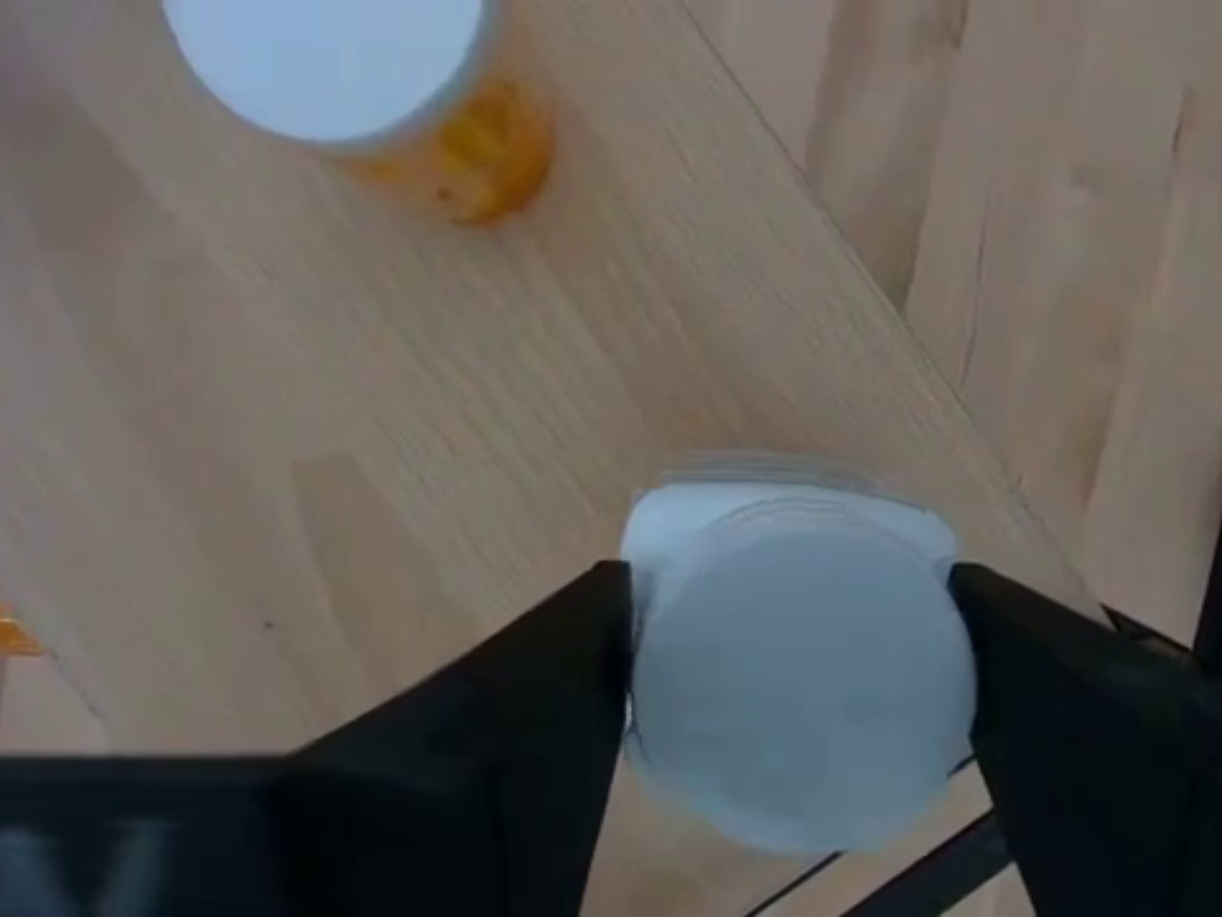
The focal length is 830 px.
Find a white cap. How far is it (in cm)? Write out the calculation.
Position in the image: (329, 72)
Edges: (197, 72), (477, 72)
Apparent size = 477 - 197 = 280 px
Physical size: about 3.8 cm
Distance = focal length * physical size / apparent size = 830 * 3.8 / 280 = 11.3 cm
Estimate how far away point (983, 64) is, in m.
0.323
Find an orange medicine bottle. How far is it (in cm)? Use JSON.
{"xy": [380, 80], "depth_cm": 11.0}
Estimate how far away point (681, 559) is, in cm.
9.7
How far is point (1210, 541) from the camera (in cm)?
34.1
